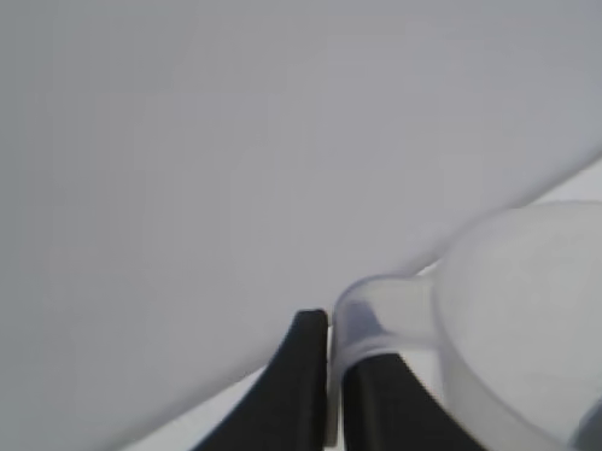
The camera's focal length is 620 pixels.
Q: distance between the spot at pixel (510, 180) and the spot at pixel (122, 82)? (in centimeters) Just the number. 34
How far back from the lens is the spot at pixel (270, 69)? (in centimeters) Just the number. 33
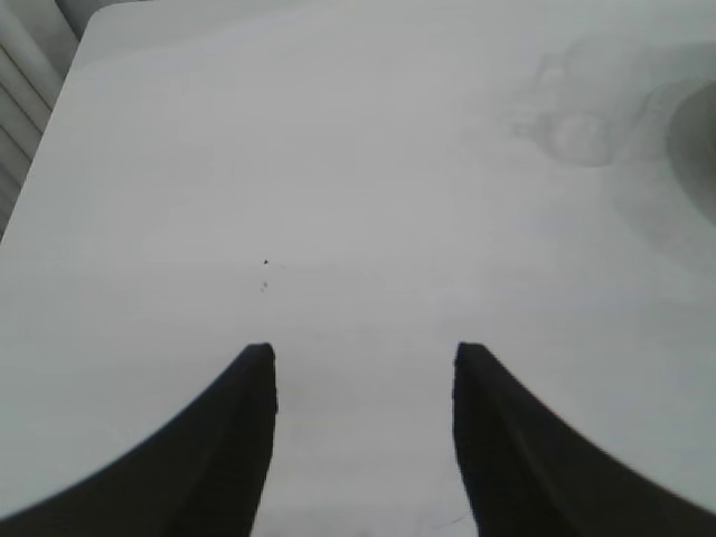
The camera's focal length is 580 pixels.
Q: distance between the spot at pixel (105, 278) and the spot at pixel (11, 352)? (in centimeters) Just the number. 7
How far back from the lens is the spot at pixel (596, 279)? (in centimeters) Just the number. 39
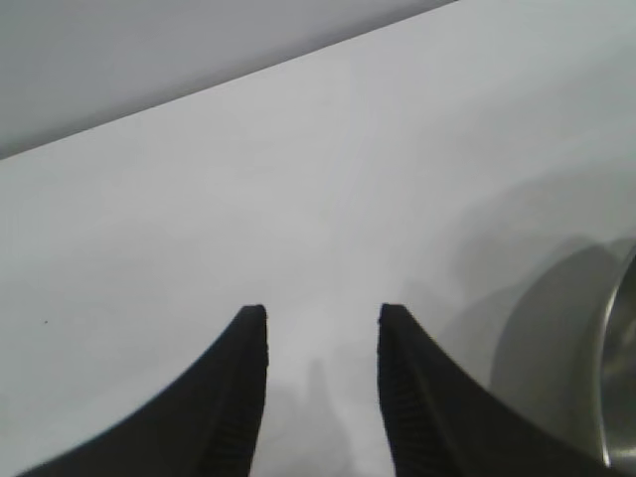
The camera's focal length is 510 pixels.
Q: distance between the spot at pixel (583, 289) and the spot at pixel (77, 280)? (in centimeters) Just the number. 28
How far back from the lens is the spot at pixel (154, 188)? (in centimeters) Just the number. 31
